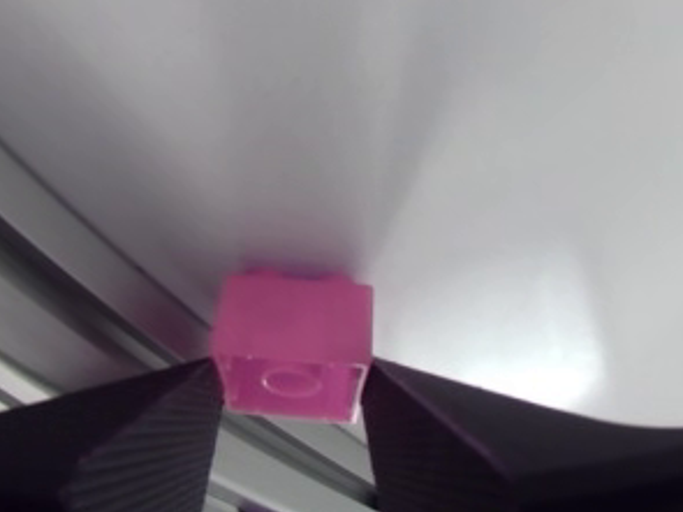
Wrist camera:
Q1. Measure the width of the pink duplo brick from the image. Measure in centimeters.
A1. 2.9 centimetres

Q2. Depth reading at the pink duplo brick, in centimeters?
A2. Close to 9.6 centimetres.

